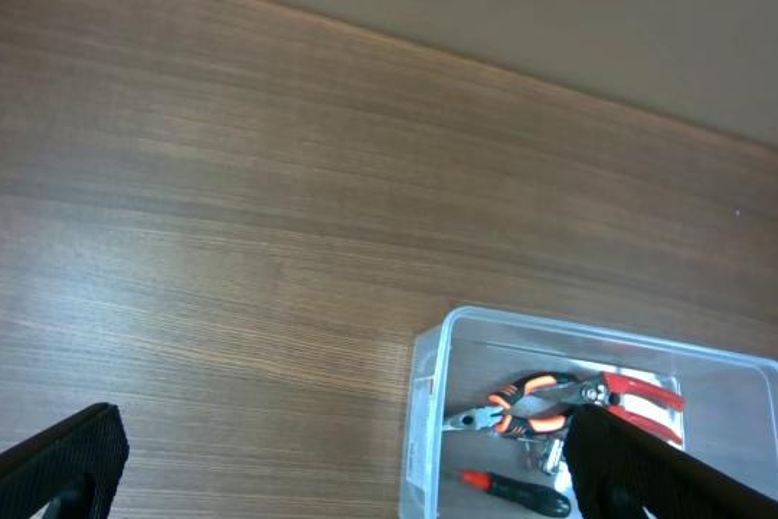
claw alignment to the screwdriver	16.4 centimetres right; 29.1 centimetres down
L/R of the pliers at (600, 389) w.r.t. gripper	Right
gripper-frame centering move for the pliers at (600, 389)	23.2 centimetres right; 22.7 centimetres down
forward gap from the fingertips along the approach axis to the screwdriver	20.2 centimetres
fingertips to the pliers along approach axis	26.6 centimetres
